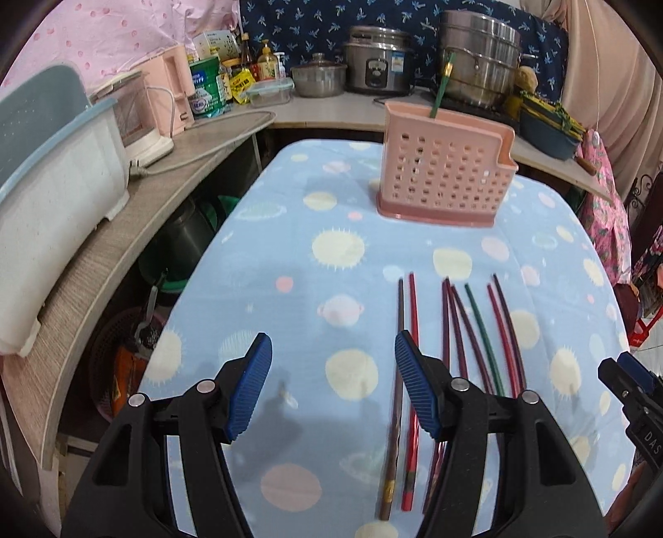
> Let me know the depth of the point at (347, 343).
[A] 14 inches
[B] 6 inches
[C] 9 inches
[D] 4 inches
C
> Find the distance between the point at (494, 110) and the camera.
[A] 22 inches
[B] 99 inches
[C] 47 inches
A
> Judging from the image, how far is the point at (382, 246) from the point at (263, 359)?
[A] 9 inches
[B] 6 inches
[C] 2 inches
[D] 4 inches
A
